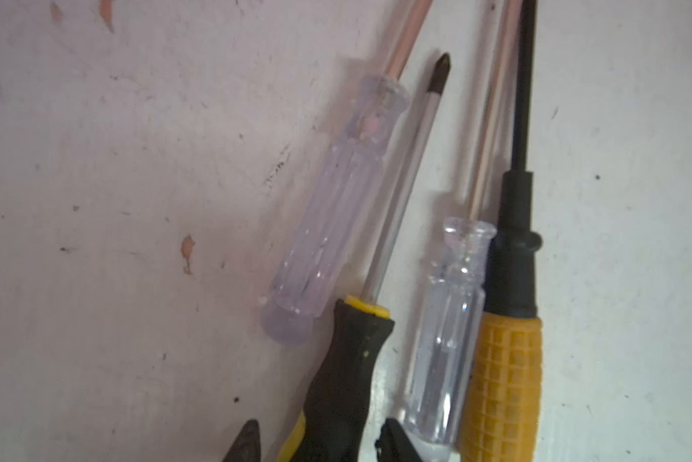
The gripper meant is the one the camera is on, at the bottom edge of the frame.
(1) Is the TCP nearer the orange-handled screwdriver located at <505, 398> or the black-yellow screwdriver located at <346, 372>?
Solution: The black-yellow screwdriver.
